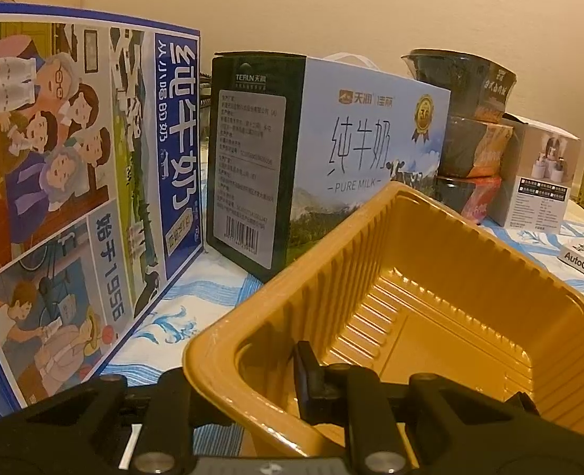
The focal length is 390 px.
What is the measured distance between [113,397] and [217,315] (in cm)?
23.1

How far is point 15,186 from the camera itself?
14.6 centimetres

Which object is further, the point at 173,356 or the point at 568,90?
the point at 568,90

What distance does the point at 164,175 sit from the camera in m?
0.30

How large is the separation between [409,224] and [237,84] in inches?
7.61

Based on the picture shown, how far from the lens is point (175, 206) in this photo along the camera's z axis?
330mm

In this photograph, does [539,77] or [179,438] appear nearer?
[179,438]

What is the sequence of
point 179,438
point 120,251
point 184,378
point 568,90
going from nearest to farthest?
point 179,438 → point 184,378 → point 120,251 → point 568,90

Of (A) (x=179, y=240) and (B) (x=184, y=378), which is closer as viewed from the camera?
(B) (x=184, y=378)

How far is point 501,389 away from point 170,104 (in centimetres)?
33.5

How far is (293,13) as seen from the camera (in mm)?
1048

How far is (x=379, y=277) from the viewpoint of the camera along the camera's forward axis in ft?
1.05

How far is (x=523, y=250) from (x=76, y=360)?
57.1cm

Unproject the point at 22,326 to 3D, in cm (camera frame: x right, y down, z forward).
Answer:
(-13.3, 4.3, 15.7)

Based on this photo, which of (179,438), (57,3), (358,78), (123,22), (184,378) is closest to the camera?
(179,438)

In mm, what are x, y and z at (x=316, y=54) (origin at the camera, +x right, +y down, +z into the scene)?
(80, -552, 1093)

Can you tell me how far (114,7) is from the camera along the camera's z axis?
1.05m

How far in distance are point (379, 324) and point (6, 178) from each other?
0.790 feet

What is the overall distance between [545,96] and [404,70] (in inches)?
20.02

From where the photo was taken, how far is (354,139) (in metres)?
0.35

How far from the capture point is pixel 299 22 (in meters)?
1.06

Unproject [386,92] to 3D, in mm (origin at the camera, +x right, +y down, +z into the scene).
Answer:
(94, -141, 358)

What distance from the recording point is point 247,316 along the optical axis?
5.08 inches
